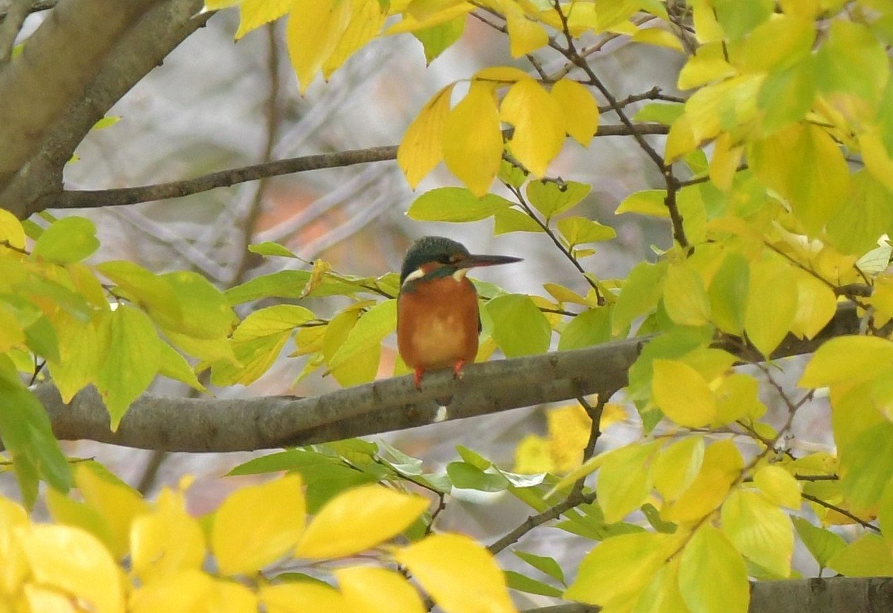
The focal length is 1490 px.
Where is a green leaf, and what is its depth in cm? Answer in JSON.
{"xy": [127, 358], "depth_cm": 89.5}
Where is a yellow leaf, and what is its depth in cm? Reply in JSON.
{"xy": [359, 521], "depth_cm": 65.2}
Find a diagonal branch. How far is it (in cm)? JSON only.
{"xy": [365, 399], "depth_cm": 102.2}
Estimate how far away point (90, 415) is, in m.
1.14
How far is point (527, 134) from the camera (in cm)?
87.2
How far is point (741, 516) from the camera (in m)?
0.80
